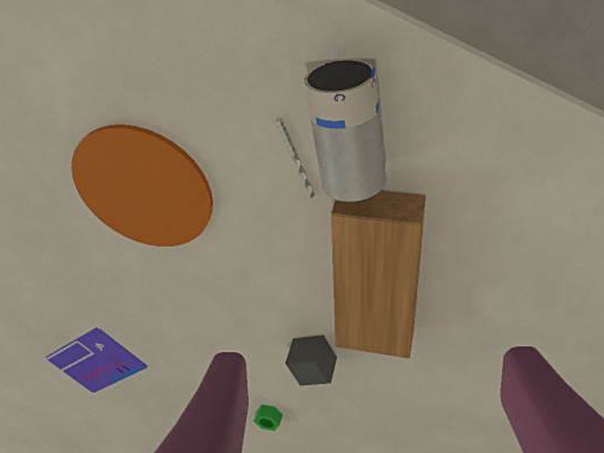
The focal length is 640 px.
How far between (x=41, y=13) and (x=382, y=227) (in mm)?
208

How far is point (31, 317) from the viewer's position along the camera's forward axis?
0.52m

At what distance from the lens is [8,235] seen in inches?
18.01

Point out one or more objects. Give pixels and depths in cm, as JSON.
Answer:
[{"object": "card", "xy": [95, 360], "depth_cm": 53.7}, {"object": "battery", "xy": [346, 129], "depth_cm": 29.3}, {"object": "block", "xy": [377, 271], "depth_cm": 35.6}, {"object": "coaster", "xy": [142, 185], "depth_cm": 38.7}, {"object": "cube", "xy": [311, 360], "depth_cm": 42.9}, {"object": "nut", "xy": [268, 418], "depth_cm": 51.2}]

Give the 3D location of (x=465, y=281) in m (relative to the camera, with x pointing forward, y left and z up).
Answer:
(0.380, -0.097, -0.032)

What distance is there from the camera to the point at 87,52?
0.34 meters

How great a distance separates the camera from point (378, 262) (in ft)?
1.15

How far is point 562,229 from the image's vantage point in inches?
13.39

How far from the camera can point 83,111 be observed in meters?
0.37

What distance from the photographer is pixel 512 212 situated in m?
0.34

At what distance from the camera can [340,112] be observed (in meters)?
0.29

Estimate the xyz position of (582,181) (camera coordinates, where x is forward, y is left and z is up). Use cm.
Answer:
(31.8, -13.9, 2.2)

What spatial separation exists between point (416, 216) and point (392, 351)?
0.345 feet
